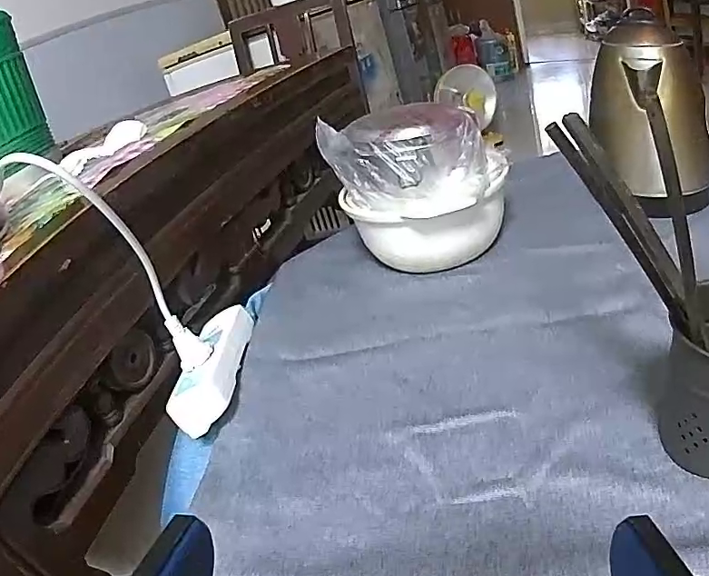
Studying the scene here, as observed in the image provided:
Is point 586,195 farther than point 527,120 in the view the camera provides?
No

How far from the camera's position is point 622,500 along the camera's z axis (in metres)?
0.29

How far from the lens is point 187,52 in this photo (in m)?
1.74

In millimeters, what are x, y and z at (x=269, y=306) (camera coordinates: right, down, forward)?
(-93, 19, 605)

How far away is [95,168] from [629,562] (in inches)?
25.16

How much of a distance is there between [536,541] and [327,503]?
0.477ft

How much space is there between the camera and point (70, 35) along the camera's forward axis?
1554mm

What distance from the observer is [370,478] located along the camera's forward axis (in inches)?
14.65

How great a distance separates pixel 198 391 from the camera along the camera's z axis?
0.45m

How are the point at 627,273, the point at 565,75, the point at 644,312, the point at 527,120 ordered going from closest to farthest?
the point at 644,312 → the point at 627,273 → the point at 527,120 → the point at 565,75

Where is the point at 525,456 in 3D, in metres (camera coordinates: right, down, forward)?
(0.114, 0.112, 0.349)

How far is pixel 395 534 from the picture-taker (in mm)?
325

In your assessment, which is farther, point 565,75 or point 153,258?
point 565,75

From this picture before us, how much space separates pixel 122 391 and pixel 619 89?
1.932ft

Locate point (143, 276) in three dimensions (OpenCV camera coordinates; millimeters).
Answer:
(-199, -15, 503)

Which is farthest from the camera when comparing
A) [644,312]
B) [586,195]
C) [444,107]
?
[586,195]

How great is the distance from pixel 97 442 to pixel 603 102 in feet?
2.03

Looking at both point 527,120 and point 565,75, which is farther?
point 565,75

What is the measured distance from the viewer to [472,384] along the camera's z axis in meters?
0.42

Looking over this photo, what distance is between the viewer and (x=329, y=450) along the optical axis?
407 mm

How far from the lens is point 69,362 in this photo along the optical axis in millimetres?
417

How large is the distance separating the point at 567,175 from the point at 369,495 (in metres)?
0.54

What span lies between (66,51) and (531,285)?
172.0 centimetres
